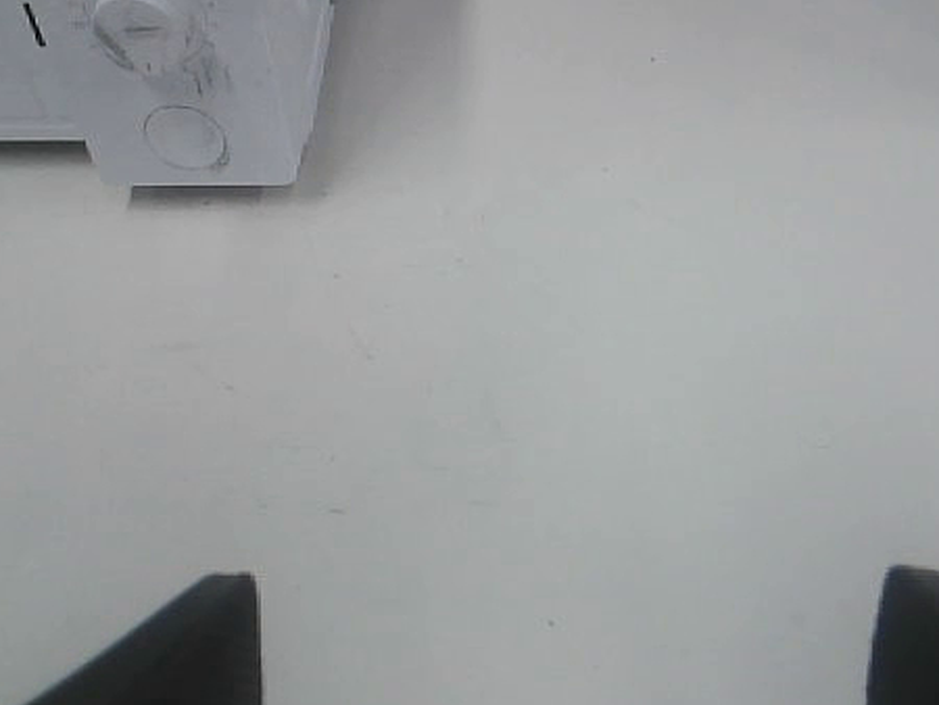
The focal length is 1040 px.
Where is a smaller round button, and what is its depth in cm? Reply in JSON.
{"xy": [184, 138], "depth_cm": 48.3}
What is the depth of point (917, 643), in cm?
10.8
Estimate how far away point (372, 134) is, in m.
0.560
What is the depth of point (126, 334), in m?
0.466
